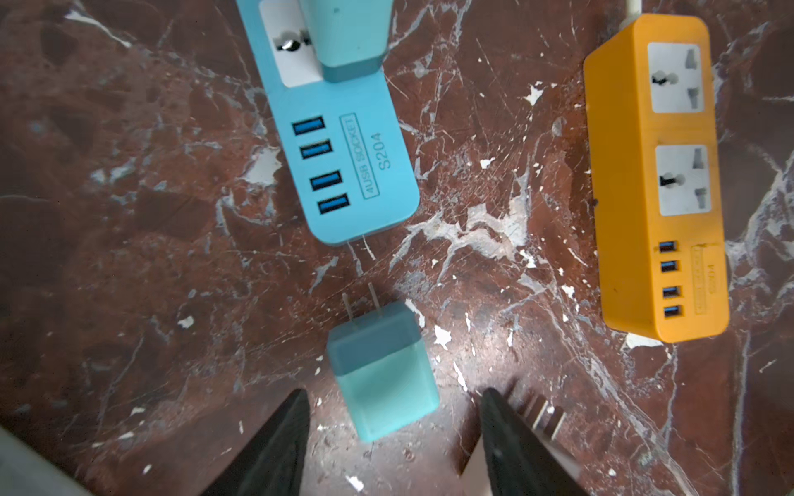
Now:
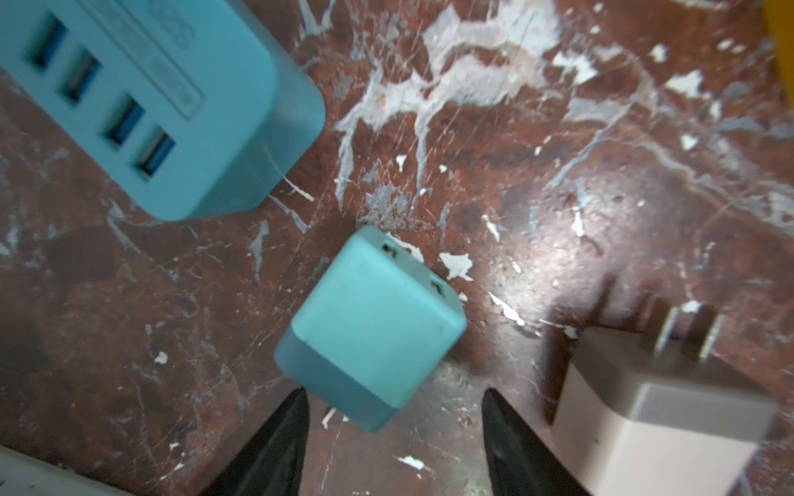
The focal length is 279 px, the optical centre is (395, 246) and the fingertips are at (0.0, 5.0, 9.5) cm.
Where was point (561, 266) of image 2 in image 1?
[496, 360]
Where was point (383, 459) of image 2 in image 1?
[334, 474]
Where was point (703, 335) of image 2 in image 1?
[553, 428]
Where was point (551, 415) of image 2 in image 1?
[463, 464]
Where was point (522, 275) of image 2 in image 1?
[475, 357]
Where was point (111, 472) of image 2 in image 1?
[33, 423]
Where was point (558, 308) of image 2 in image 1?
[487, 386]
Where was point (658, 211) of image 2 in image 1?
[546, 347]
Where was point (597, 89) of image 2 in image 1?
[534, 274]
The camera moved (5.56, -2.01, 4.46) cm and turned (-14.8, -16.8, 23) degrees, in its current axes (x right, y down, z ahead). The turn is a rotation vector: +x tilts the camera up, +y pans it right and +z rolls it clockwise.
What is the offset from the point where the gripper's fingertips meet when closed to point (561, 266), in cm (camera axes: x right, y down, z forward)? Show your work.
Same point in image 1: (496, 360)
Lens distortion: small
Without the rotation = (496, 360) rotated by (14.8, 16.8, -23) degrees = (621, 226)
Shift in x = 621 − 561 = 60 px
Pixels from centre = 621 − 395 = 226 px
Depth = (focal length × move right − pixels from centre × move ahead) / shift = (279 × 5.56 − 226 × 4.46) / 60 = (1551.24 − 1007.96) / 60 = 543.28 / 60 = 9.1 cm
Right of the camera = (x − centre x) × depth / focal length = (561 − 395) × 9.1 / 279 = 5.4 cm
Down from the camera = (y − centre y) × depth / focal length = (266 − 246) × 9.1 / 279 = 0.7 cm
From the fingertips = (right, down, depth) − fingertips = (5.4, 0.7, 9.1) − (0.0, 5.0, 9.5) = (5.4, -4.3, -0.4) cm
Would the fingertips close on that exact spot? no
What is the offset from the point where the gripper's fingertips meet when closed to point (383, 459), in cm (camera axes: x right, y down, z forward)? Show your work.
Same point in image 1: (334, 474)
Lens distortion: small
Without the rotation = (334, 474) rotated by (14.8, 16.8, -23) degrees = (486, 367)
Shift in x = 486 − 383 = 103 px
Pixels from centre = 486 − 395 = 91 px
Depth = (focal length × move right − pixels from centre × move ahead) / shift = (279 × 5.56 − 91 × 4.46) / 103 = (1551.24 − 405.86) / 103 = 1145.38 / 103 = 11.1 cm
Right of the camera ≈ -0.5 cm
Down from the camera ≈ 8.0 cm
From the fingertips = (right, down, depth) − fingertips = (-0.5, 8.0, 11.1) − (0.0, 5.0, 9.5) = (-0.5, 3.0, 1.6) cm
Would the fingertips close on that exact spot? no
